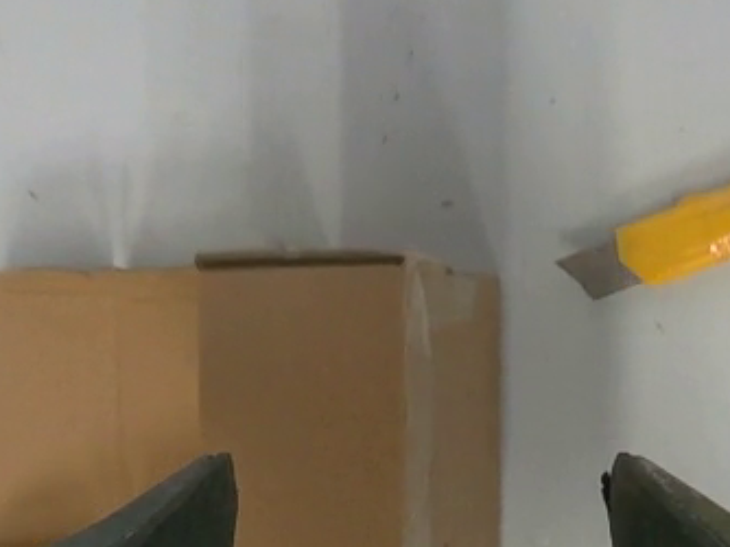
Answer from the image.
Of the two, the spot at pixel column 296, row 1 and the spot at pixel column 215, row 449, the farther is the spot at pixel column 296, row 1.
The distance between the lens and the spot at pixel column 621, row 300 is 0.287 m.
The depth at the spot at pixel column 46, row 103 is 0.380 m.
Seen from the camera, the spot at pixel column 156, row 346 lies at a depth of 0.351 m.
From the look of it, the spot at pixel column 193, row 416 is 0.342 m from the camera.
Measured from the camera, the spot at pixel column 92, row 340 is 0.361 m away.
